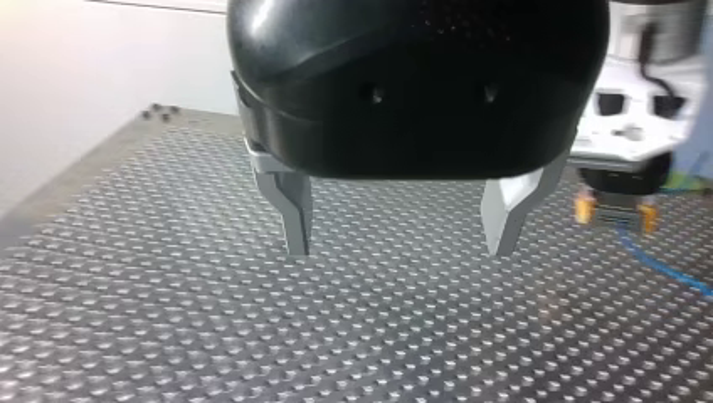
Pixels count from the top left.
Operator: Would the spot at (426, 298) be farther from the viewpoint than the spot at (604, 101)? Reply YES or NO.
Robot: YES
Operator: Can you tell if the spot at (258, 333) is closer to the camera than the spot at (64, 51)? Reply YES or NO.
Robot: YES
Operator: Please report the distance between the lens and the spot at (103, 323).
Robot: Approximately 42.6 cm
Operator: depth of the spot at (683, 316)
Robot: Approximately 46.5 cm
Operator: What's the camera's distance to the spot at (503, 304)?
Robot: Approximately 46.7 cm
